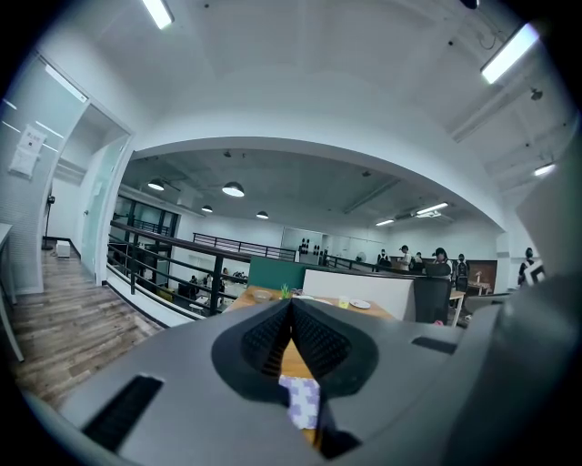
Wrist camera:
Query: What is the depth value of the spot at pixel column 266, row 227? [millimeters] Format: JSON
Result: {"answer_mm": 5500}
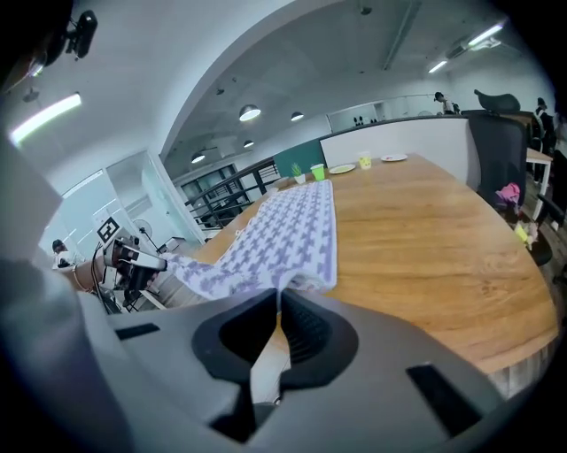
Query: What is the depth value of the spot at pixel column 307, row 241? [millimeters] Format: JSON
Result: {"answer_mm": 320}
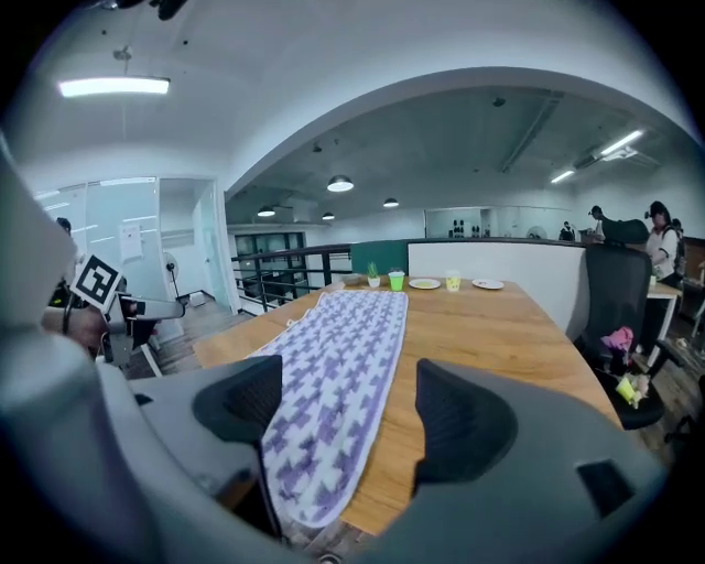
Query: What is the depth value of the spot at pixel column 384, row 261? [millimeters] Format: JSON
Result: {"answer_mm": 1111}
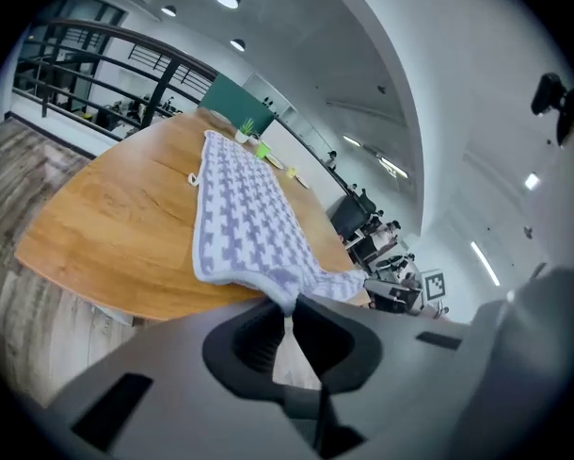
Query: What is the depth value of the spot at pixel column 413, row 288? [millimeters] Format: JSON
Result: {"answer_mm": 259}
